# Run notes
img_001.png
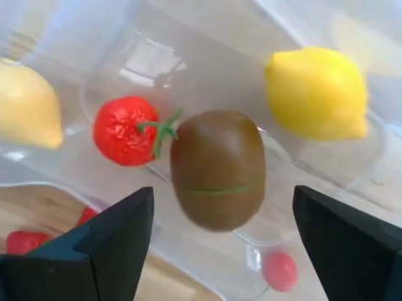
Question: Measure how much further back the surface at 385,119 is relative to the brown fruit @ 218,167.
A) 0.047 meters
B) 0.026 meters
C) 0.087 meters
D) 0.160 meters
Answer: A

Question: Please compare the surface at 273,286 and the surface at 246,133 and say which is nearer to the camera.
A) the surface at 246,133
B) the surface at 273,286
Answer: A

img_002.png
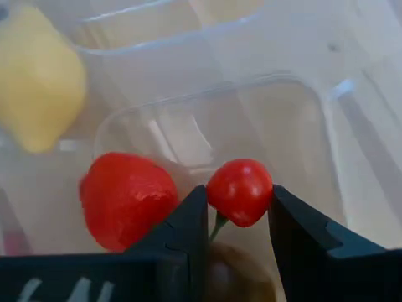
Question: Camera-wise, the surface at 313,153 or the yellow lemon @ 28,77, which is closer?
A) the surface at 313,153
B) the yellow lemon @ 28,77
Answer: B

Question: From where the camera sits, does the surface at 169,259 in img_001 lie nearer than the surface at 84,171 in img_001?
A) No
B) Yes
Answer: A

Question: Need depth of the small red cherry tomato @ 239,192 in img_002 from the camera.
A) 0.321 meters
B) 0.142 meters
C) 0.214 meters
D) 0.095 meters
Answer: D

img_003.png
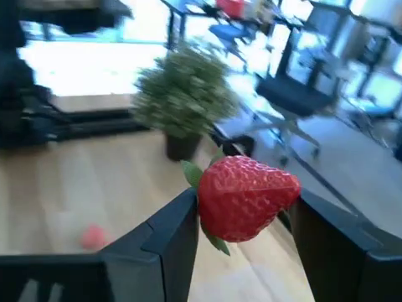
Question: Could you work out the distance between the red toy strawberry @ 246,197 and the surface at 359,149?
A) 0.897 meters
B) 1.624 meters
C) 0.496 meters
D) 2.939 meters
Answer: D

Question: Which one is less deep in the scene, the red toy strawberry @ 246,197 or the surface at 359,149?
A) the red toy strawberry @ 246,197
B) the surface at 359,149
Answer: A

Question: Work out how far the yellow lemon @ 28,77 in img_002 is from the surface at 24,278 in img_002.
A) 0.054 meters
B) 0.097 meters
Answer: B

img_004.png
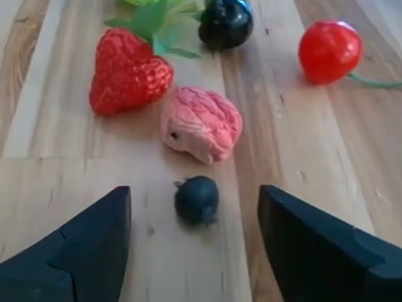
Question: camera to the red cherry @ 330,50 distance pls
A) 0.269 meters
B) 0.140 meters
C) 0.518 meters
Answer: B

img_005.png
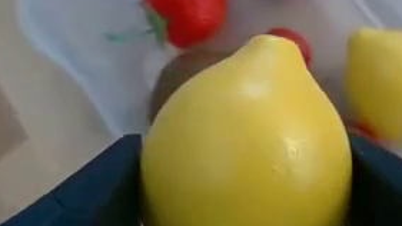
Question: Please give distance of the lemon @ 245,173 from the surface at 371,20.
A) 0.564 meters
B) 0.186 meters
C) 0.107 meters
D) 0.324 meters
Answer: B

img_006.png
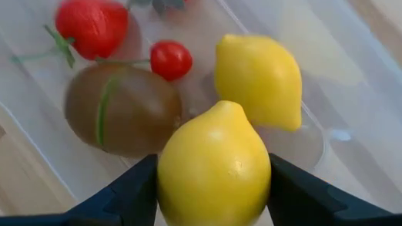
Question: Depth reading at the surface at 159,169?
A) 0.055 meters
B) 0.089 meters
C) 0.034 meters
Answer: B

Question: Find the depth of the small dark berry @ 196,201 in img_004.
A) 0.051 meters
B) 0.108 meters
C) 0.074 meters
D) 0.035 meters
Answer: B

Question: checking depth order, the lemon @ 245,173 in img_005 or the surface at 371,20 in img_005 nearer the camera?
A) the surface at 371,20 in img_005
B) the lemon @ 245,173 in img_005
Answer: B

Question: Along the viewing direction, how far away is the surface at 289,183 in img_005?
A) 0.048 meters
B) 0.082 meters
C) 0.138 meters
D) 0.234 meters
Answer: B

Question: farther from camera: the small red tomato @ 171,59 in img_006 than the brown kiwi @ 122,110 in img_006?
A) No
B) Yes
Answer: B

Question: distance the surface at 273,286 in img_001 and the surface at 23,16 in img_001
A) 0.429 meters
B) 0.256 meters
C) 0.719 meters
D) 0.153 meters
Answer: B

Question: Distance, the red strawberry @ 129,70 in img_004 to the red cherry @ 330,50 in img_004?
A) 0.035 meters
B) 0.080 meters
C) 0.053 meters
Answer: B

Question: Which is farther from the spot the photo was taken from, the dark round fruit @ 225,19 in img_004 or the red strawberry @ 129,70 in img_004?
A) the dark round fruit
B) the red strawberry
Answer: A

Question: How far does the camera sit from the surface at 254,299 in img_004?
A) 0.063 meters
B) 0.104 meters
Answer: B

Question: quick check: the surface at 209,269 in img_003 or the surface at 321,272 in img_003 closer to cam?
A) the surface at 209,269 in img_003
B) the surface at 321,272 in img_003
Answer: B

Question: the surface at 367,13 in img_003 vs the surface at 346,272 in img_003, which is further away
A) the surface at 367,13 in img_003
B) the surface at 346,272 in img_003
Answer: A

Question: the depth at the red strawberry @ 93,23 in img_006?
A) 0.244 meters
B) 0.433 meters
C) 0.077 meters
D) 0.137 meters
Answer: D

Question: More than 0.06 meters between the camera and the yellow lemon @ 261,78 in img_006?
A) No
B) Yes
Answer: B

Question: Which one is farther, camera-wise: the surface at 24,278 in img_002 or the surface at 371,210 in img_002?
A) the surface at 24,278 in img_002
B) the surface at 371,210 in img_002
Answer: B

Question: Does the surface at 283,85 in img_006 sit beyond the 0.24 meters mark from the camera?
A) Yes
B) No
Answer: B

